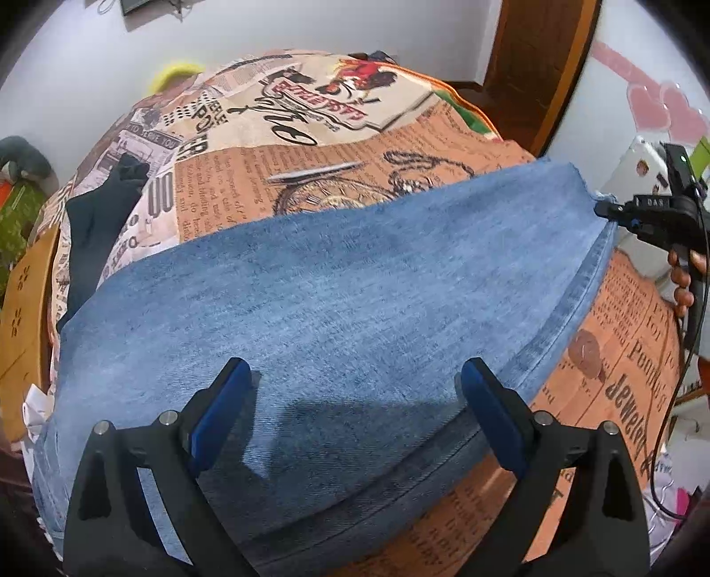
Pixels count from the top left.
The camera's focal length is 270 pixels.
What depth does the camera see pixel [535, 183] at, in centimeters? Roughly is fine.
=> Looks like 23 cm.
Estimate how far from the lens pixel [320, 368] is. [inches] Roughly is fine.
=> Depth: 5 in.
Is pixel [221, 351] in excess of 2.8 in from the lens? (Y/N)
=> Y
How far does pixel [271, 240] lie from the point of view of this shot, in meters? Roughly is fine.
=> 0.19 m.
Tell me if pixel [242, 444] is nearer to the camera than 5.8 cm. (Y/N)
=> N
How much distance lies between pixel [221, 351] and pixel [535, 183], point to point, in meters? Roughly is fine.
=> About 0.32 m apart.
